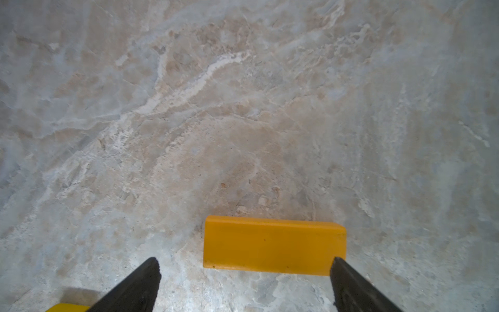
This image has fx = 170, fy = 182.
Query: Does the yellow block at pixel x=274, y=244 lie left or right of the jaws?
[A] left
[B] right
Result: [B]
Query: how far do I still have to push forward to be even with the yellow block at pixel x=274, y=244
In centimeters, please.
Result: 1.7 centimeters
